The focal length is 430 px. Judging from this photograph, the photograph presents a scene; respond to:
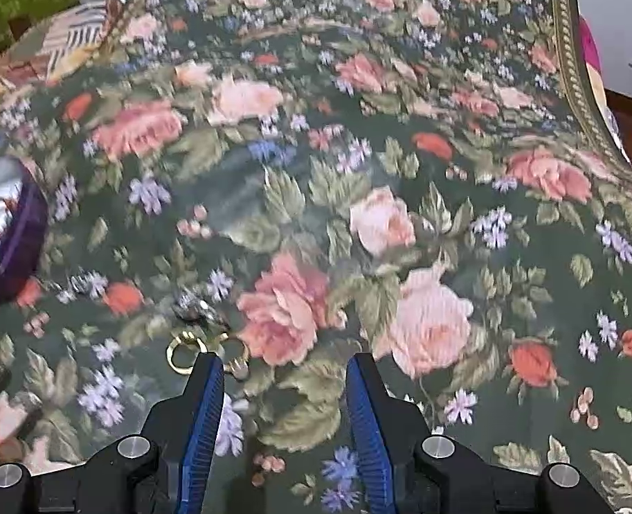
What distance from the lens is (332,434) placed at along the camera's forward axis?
0.146m

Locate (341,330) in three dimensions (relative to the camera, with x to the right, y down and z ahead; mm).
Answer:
(11, 31, 178)

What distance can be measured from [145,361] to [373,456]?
0.438 ft

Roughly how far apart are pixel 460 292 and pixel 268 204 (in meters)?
0.104

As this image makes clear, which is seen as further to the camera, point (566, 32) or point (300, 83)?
point (566, 32)

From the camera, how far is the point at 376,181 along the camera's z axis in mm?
215

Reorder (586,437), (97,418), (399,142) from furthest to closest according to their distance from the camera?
(399,142)
(97,418)
(586,437)

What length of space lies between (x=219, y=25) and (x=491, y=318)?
51.5 cm

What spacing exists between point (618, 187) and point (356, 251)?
6.69 inches

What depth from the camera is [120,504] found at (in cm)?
5.8

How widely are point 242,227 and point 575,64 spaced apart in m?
0.595

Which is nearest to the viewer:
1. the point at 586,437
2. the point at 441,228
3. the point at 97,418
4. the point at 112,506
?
the point at 112,506

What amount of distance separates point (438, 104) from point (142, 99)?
26.2 cm

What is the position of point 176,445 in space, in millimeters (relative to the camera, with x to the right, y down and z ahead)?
(-27, 37, 75)

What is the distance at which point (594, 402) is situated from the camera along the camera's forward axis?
0.118m

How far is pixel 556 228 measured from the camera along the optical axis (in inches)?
6.86

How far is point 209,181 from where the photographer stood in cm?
21.7

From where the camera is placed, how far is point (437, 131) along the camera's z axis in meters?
0.249

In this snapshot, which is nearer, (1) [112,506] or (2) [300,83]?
(1) [112,506]

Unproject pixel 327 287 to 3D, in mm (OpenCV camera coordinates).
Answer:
(6, 14, 200)

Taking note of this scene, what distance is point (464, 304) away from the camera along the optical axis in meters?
0.161

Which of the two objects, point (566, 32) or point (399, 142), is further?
point (566, 32)

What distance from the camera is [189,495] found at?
66 millimetres
